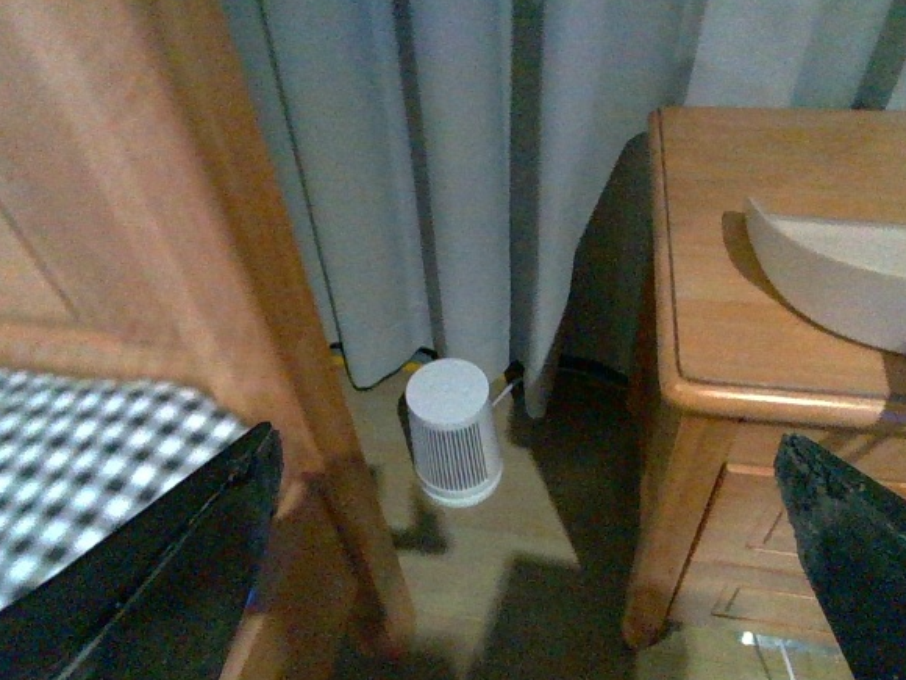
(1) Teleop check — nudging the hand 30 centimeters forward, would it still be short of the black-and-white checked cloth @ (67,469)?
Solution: Nope
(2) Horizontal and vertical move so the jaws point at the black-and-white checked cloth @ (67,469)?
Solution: 26 centimeters to the left and 20 centimeters down
